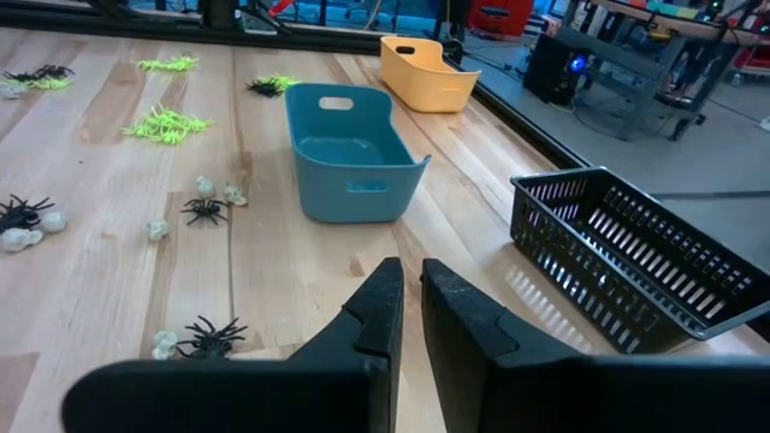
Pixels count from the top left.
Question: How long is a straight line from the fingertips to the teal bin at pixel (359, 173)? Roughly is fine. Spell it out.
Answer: Twenty centimetres

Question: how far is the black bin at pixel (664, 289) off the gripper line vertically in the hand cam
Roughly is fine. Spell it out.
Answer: Down: thirteen centimetres

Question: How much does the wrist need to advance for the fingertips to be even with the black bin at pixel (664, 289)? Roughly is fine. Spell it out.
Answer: Twenty centimetres

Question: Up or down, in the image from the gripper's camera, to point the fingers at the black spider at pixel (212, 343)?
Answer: Down

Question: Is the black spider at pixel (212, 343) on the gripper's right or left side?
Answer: Left

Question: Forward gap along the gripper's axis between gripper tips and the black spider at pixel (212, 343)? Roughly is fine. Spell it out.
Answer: Eleven centimetres

